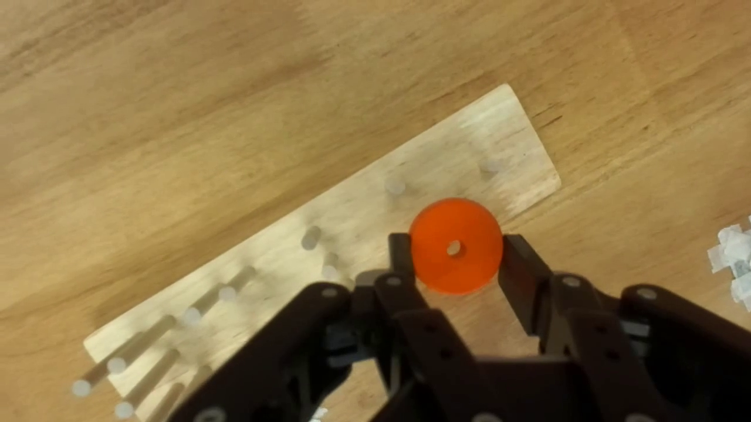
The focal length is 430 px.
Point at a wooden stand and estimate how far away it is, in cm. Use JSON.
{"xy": [513, 146], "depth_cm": 19.2}
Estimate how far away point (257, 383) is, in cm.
8.6
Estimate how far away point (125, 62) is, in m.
0.183
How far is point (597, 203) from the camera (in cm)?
21.1
